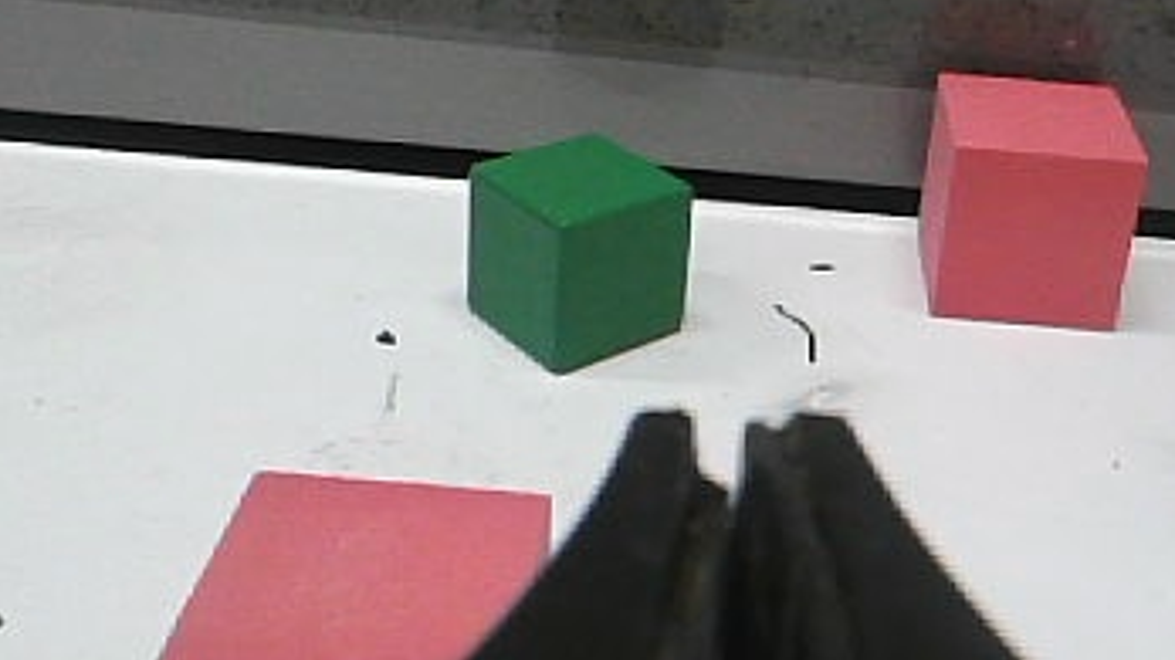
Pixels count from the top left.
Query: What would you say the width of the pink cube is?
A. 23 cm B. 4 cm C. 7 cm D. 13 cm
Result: C
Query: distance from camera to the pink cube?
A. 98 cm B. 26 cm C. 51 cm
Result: C
